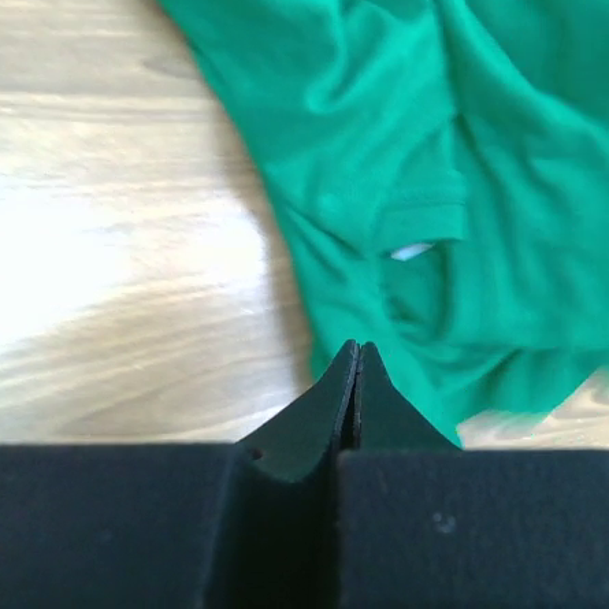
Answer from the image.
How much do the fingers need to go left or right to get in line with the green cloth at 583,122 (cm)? 10.4 right
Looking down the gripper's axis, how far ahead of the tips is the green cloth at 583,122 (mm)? 145
